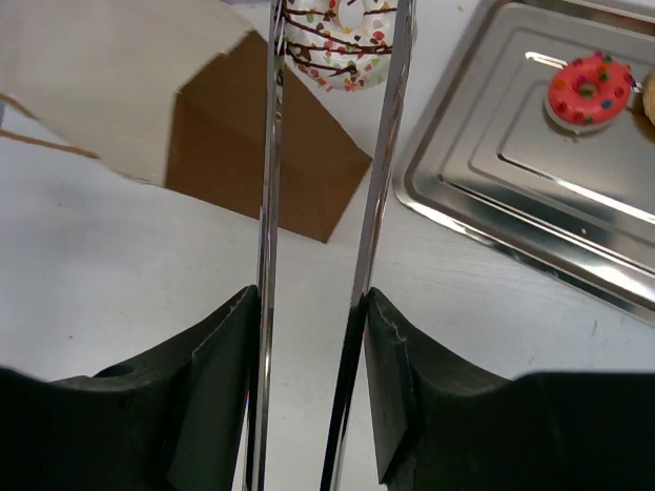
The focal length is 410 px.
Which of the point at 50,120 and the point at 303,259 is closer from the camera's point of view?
the point at 50,120

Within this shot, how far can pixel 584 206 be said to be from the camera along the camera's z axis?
0.389 meters

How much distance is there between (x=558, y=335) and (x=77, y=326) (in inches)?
24.96

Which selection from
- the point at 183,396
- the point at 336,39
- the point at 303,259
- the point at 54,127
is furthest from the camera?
the point at 303,259

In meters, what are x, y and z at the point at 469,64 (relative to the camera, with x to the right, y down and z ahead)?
(0.150, -0.192, 0.435)

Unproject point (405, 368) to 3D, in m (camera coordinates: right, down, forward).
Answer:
(0.015, 0.023, 0.078)

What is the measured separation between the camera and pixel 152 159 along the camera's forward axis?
23.0 centimetres

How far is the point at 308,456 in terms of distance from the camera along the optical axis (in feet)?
1.528

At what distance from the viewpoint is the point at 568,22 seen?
40.5cm

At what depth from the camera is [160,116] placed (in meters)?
0.232

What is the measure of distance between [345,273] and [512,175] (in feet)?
0.668

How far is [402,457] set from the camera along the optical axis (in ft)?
0.201

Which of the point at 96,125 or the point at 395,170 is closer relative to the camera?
the point at 96,125

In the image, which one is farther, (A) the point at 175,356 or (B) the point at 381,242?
(B) the point at 381,242

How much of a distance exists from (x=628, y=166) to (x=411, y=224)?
20.7 centimetres

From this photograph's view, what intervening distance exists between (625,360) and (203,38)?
42.8cm

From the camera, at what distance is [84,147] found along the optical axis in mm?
249

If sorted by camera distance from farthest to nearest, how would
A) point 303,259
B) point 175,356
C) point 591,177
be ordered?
point 303,259
point 591,177
point 175,356

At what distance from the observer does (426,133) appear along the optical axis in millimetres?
443

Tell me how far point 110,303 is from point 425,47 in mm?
534

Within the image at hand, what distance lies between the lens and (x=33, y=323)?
0.642m

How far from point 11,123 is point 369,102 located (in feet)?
2.088

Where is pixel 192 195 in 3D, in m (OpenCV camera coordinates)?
(-0.083, -0.031, 0.254)
